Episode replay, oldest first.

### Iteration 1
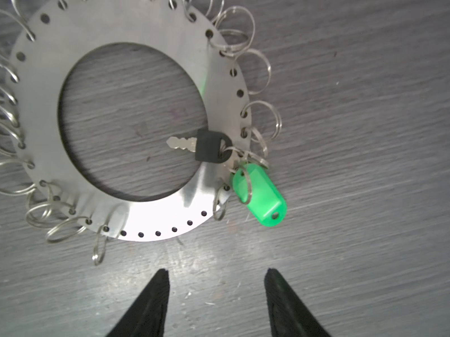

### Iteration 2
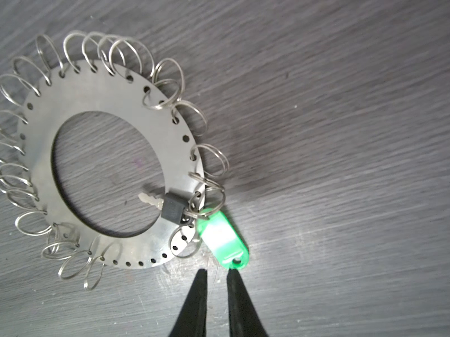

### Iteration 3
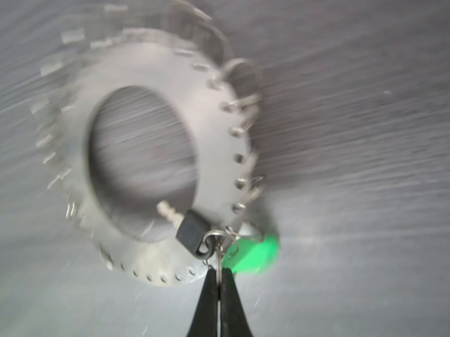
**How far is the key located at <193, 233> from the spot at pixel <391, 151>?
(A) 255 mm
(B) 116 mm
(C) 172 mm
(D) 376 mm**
(B)

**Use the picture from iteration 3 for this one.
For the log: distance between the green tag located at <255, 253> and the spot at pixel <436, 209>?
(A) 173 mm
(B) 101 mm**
(B)

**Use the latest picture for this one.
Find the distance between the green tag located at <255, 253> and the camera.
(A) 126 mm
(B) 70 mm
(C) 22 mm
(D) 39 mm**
(A)

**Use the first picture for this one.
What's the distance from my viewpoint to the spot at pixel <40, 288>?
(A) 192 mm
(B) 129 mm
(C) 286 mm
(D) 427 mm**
(B)

